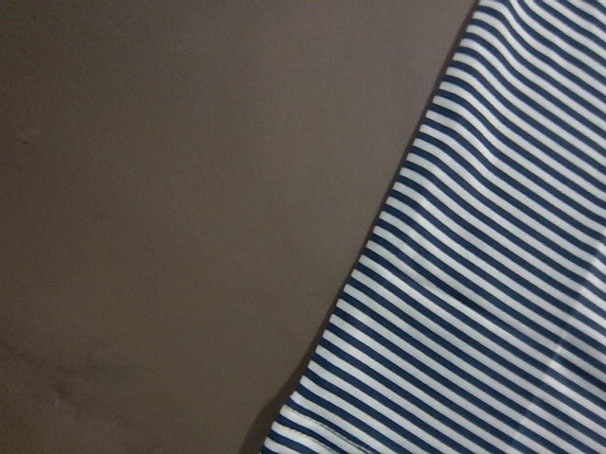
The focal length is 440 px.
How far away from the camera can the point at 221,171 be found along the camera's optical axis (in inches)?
6.60

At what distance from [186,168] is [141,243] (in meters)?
0.033

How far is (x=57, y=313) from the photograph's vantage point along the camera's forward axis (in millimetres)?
164

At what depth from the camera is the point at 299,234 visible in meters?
0.168

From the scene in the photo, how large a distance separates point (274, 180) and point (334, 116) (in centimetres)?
3.4

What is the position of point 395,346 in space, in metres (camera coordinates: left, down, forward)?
(-0.035, 0.045, 0.167)

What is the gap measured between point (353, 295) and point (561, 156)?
0.330ft

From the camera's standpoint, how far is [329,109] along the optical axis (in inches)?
6.69

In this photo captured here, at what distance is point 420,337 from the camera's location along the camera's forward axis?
16.9cm

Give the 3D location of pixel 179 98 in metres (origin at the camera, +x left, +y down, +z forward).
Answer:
(0.047, -0.050, 0.168)

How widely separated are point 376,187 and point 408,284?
0.039 m

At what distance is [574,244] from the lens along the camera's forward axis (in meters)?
0.175

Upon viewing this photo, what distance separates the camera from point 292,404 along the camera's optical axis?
0.165 metres

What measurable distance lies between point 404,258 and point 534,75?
9.1 cm

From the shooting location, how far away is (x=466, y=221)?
0.561 feet

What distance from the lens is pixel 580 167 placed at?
6.94 inches

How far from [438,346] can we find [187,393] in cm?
9.7

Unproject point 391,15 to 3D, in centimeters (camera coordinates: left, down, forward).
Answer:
(-3.4, -8.4, 17.2)
